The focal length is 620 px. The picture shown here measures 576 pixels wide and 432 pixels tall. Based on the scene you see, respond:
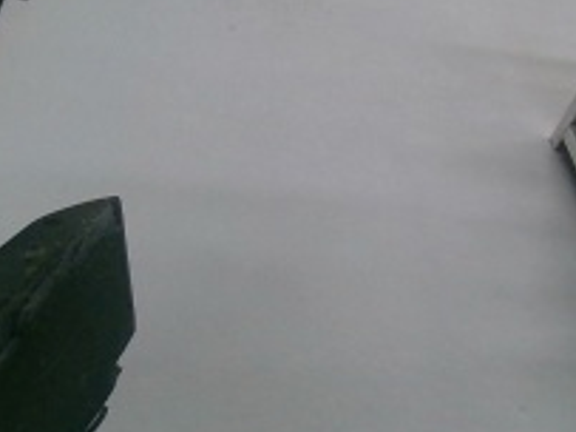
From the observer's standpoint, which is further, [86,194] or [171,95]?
[171,95]

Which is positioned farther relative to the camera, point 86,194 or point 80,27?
point 80,27

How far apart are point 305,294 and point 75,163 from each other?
0.08 meters

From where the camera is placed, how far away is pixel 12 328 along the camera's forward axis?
6.6 centimetres

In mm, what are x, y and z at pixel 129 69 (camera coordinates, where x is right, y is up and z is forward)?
(-54, 50, 216)

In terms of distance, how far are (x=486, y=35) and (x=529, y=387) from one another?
16.1 cm

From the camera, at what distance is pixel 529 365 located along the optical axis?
0.533 ft

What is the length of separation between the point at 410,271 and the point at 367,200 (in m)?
0.03

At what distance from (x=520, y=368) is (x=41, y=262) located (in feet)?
0.43

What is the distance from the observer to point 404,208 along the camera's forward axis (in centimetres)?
19.2

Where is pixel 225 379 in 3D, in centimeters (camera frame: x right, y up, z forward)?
(-1.5, -3.9, 15.1)

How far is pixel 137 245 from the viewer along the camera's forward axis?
17.2cm

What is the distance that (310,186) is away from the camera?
193 mm

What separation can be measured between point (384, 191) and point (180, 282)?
0.232 ft

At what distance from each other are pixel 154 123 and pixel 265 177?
0.04 metres

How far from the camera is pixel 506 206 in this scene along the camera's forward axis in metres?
0.20

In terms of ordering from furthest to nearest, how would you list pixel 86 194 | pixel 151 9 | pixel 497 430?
1. pixel 151 9
2. pixel 86 194
3. pixel 497 430

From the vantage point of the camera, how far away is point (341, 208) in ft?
0.62

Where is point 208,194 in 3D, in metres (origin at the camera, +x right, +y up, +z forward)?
(-0.023, 0.006, 0.186)

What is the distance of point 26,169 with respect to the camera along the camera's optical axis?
7.22 inches

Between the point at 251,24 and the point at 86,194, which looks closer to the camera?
the point at 86,194

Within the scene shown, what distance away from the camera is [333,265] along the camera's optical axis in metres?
0.17

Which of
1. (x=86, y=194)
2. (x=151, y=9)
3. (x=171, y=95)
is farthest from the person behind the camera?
(x=151, y=9)
